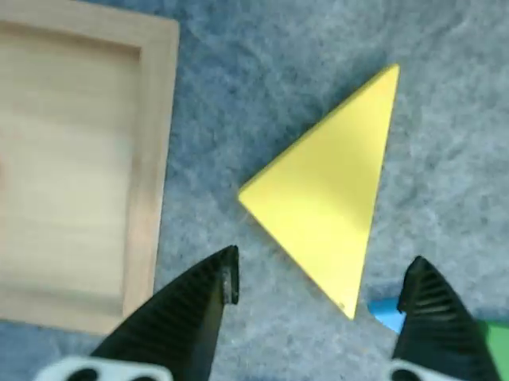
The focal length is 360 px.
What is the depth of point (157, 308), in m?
0.091
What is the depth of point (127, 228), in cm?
13.9
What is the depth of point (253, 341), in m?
0.157
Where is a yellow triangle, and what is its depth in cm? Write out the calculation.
Pixel: (328, 202)
Endpoints: (261, 171), (377, 192)
Apparent size = √((377 − 261)² + (192 − 171)²) = 118 px
Physical size ≈ 4.2 cm
Depth = focal length × physical size ÷ apparent size = 360 × 4.2 ÷ 118 = 12.8 cm
